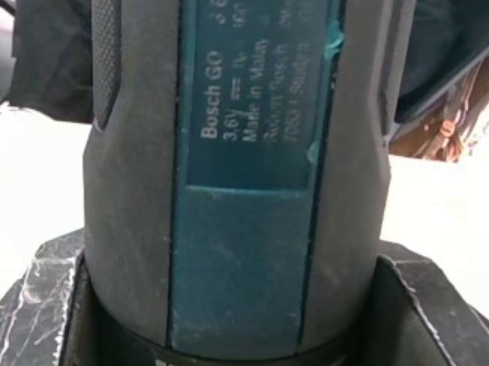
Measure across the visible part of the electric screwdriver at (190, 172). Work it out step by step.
Physical size: about 3.5 cm
Edge pixels: (84, 170), (387, 177)
Apparent size = sqrt((387 - 84)^2 + (177 - 170)^2) = 303 px
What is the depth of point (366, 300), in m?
0.08
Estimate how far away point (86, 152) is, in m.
0.07
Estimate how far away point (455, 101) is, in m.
1.19
